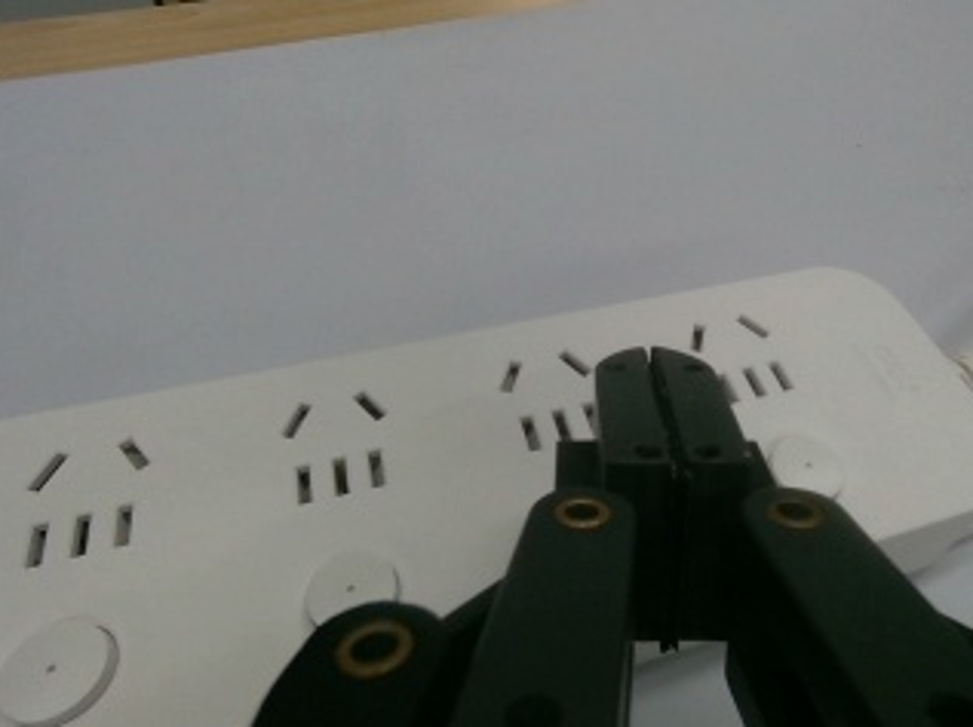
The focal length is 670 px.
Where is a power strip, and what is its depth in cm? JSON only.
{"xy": [161, 526], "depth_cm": 11.2}
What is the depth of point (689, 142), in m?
0.246
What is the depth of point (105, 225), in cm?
20.1
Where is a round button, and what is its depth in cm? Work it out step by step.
Location: (357, 578)
Opposite edges: (308, 596), (393, 568)
Span in pixels = √((393 − 308)² + (596 − 568)²) = 89 px
True span ≈ 1.4 cm
Distance = focal length × true span ÷ span in pixels = 670 × 1.4 ÷ 89 = 10.5 cm
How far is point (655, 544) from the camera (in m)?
0.084
